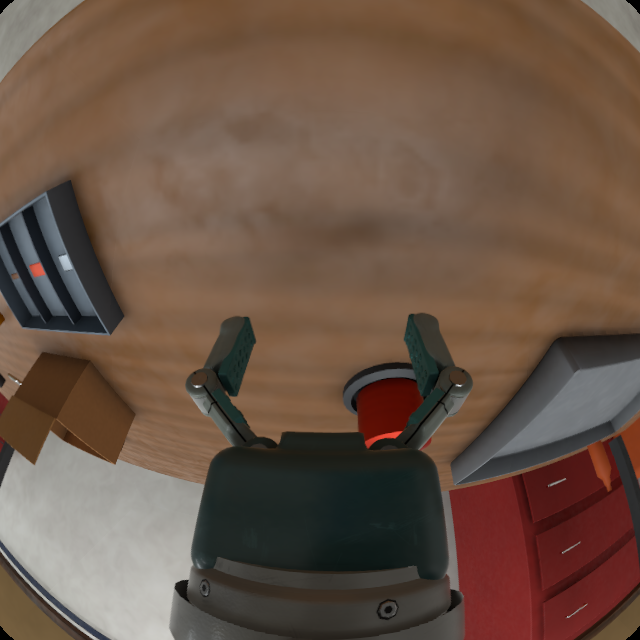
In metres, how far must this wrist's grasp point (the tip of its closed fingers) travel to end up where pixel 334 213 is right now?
0.073

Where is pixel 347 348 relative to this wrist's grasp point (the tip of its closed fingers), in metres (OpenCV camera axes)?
(0.019, 0.021, 0.105)

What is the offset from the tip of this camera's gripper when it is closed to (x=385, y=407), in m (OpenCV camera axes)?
(0.053, 0.073, 0.097)

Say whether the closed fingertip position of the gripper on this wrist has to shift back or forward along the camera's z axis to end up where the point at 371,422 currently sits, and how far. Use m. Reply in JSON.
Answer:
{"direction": "forward", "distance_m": 0.096}

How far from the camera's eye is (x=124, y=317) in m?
0.214

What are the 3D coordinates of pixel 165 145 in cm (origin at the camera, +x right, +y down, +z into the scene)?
(-9.4, -10.6, 11.9)

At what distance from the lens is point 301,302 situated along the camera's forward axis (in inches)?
7.68

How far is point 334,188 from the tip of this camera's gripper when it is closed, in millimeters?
81

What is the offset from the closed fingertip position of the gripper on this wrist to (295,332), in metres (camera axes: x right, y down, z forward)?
(-0.024, 0.007, 0.095)

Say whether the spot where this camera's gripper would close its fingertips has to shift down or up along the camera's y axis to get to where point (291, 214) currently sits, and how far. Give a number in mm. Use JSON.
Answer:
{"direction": "up", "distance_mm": 67}

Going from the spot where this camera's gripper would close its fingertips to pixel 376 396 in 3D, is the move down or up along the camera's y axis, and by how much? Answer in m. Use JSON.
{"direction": "down", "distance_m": 0.066}

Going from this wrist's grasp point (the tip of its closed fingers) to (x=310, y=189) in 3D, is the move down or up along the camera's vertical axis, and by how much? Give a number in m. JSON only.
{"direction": "up", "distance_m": 0.078}

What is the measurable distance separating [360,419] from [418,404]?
0.055 metres

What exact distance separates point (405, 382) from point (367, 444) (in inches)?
2.64

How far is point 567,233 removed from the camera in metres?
0.137

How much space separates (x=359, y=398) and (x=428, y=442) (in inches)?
3.13

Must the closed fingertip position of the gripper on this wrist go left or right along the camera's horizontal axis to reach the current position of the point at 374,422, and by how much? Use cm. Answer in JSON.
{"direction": "right", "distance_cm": 4.2}

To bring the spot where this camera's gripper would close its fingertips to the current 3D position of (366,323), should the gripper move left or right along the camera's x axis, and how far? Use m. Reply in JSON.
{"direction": "right", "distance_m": 0.032}

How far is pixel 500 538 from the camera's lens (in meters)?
1.211

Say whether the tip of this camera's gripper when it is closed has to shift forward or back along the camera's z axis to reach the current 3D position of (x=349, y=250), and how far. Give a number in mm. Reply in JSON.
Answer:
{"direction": "forward", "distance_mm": 46}
